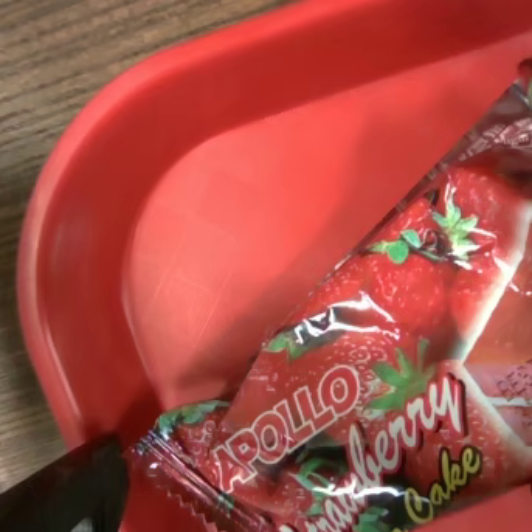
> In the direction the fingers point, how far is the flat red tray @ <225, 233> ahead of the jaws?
3.3 cm in the pointing direction.
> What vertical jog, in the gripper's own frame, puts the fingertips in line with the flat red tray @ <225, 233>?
It's 3.3 cm up.
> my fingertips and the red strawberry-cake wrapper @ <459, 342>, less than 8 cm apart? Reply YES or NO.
YES
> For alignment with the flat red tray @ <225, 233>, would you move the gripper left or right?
Confirmed: left.
